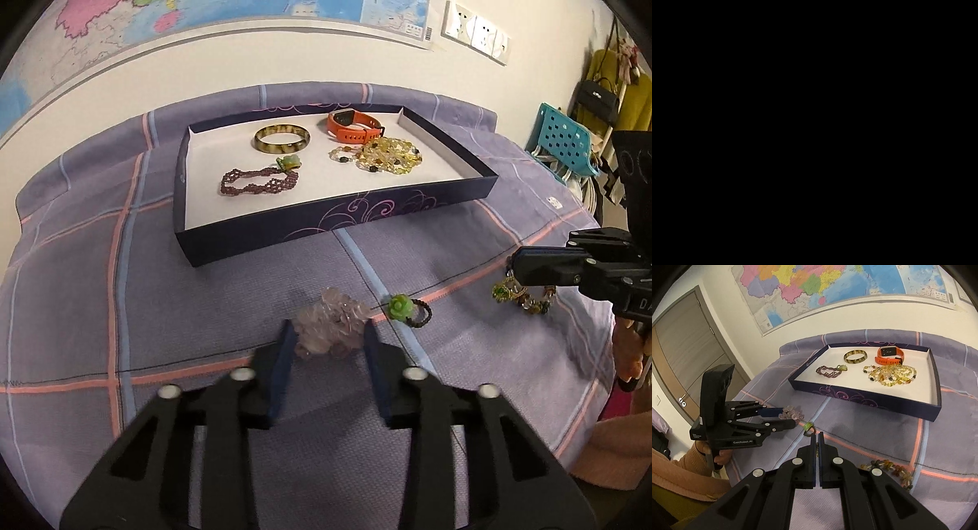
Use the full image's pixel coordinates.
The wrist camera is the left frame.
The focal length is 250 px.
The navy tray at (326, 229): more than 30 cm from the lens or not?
No
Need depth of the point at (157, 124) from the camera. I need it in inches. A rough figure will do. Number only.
10
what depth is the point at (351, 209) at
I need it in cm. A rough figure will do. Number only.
17
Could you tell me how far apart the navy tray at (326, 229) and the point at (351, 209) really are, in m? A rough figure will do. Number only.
0.02
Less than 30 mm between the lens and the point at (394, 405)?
No
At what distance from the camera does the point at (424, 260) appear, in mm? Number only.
169
